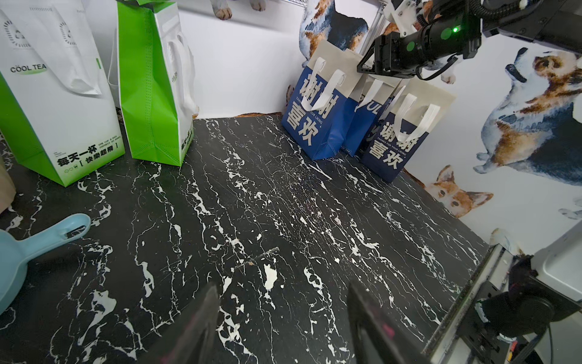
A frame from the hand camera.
Determine the lateral and vertical displacement of the end effector required to align it with the bag near (154, 58) in the gripper's frame.
=> 8.1 inches to the left, 3.9 inches up
From the fingertips, how far forward (along the gripper axis) is the bag near (154, 58)?
=> 12.0 inches
